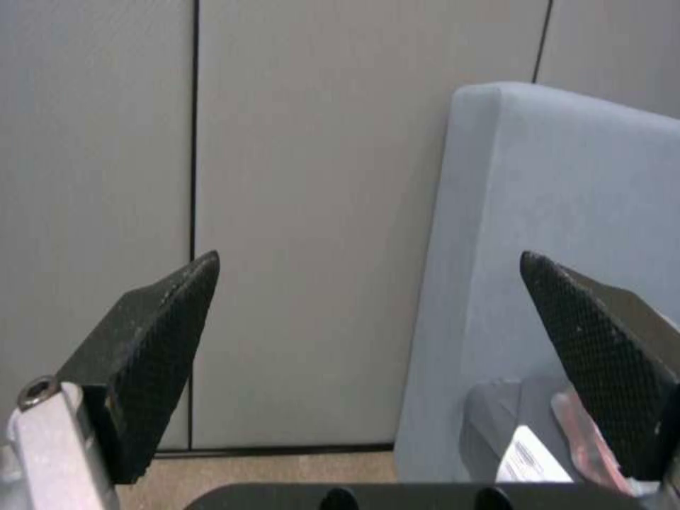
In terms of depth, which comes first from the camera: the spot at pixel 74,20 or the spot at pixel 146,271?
Pretty sure it's the spot at pixel 74,20.
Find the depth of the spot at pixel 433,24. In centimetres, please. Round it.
Approximately 54 cm.
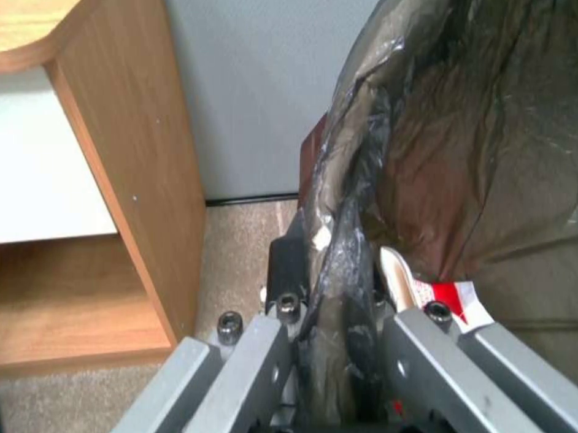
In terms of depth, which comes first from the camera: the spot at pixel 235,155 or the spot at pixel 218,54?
Pretty sure it's the spot at pixel 218,54.
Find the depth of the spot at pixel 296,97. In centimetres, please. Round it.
Approximately 60 cm.
